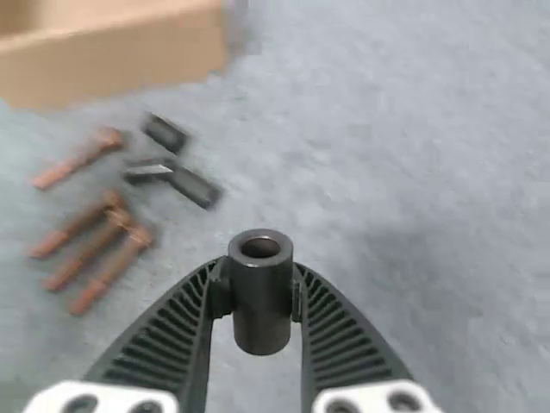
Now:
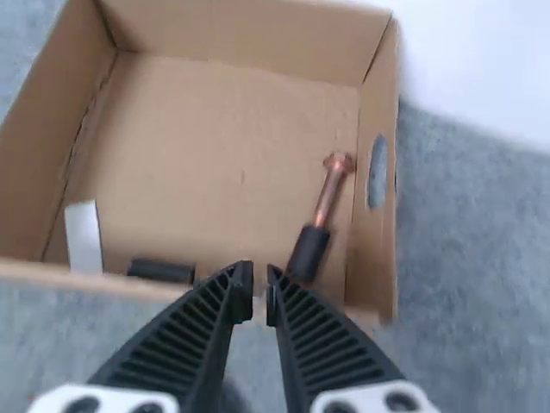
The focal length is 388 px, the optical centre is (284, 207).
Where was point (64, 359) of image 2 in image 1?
[59, 143]
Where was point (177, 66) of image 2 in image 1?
out of view
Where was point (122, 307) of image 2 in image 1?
[87, 108]
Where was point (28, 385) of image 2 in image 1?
[41, 163]
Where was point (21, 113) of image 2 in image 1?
out of view
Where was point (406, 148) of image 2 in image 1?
out of view
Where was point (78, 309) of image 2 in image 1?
[59, 118]
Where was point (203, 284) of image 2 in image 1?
on the gripper
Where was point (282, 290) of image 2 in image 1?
on the gripper
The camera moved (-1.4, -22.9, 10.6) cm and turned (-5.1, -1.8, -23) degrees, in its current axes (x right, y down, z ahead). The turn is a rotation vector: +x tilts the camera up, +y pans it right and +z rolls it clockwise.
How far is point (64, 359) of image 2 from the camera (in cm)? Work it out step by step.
Same point in image 1: (59, 143)
Lens distortion: small
Corrected for the turn = (59, 143) rotated by (5.1, 1.8, 23) degrees = (119, 27)
Parallax in y = 27 - 359 = -332 px
Pixels from centre = 27 - 207 = -180 px
Depth = (focal length · move down - pixels from centre · move ahead) / parallax = (388 · (-22.9) - (-180) · 10.6) / (-332) = (-8885.2 - (-1908)) / (-332) = -6977.2 / (-332) = 21.0 cm
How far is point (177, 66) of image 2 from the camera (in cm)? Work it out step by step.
Same point in image 1: out of view, so can't triangulate
Depth by eye ≈ 28.0 cm
